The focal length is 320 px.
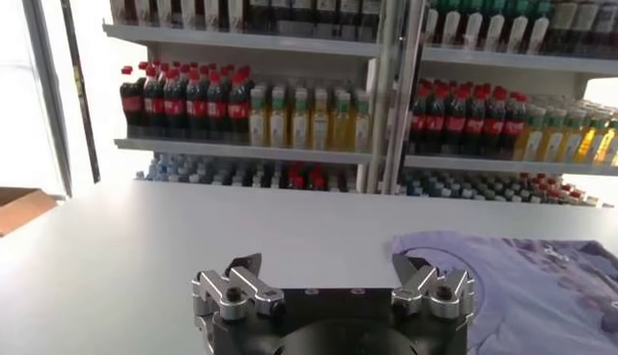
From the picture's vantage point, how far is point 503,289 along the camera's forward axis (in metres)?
0.382

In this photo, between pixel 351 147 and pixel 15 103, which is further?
pixel 15 103

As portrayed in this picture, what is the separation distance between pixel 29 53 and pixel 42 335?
1.938 meters

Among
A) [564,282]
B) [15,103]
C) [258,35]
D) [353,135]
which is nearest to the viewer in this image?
[564,282]

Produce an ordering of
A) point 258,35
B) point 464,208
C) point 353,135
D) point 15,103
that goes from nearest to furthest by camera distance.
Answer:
1. point 464,208
2. point 258,35
3. point 353,135
4. point 15,103

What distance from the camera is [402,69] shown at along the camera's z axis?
3.016ft

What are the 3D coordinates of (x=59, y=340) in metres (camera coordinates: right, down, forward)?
(-0.220, 0.139, 0.273)

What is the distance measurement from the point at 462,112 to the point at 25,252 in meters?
1.176

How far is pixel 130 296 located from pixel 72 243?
14.3 centimetres

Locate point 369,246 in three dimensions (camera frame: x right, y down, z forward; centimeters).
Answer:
(8.2, 9.4, 45.4)

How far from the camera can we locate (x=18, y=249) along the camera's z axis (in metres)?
0.379

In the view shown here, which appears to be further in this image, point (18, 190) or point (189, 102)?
point (18, 190)

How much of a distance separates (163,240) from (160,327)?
0.497ft

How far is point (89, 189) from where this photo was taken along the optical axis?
53.9cm

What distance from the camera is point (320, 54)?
133.0 centimetres

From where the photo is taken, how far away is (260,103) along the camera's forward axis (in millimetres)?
1076

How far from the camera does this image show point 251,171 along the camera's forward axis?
132.9cm

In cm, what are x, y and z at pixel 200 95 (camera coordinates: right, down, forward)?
(-37.3, -28.2, 105.5)

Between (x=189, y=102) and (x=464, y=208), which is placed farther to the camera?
(x=189, y=102)

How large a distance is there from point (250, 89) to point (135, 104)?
0.387 meters

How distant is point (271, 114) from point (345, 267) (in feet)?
2.596

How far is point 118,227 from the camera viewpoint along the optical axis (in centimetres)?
44.3

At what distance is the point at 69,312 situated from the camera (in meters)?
0.301
